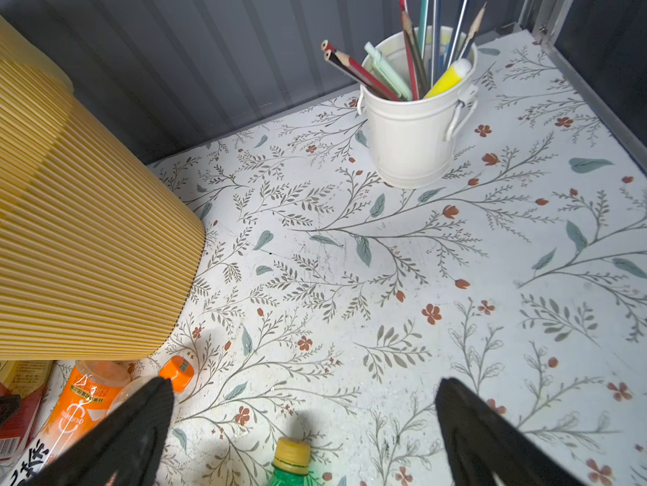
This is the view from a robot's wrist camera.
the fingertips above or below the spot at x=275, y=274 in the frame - below
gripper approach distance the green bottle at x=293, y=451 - 0.063 metres
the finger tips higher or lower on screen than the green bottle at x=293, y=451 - higher
